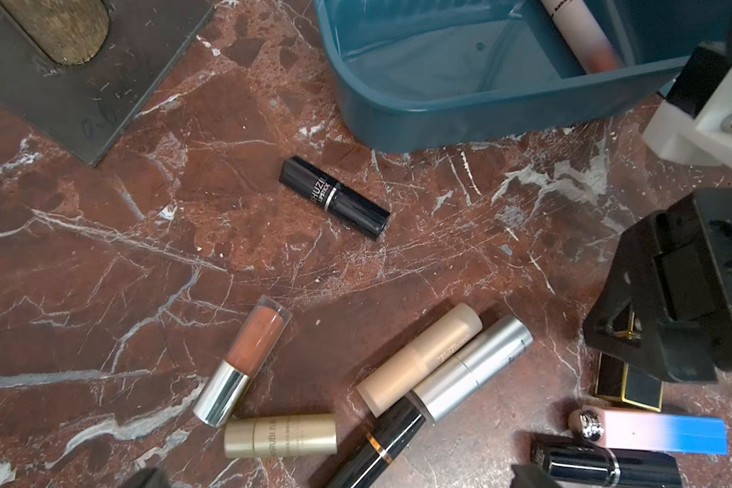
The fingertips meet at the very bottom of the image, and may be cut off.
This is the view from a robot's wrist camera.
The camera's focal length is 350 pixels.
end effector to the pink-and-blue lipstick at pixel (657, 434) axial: 8.0 centimeters
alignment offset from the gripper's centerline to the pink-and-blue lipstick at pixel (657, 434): 18.3 centimeters to the right / 7.3 centimeters down
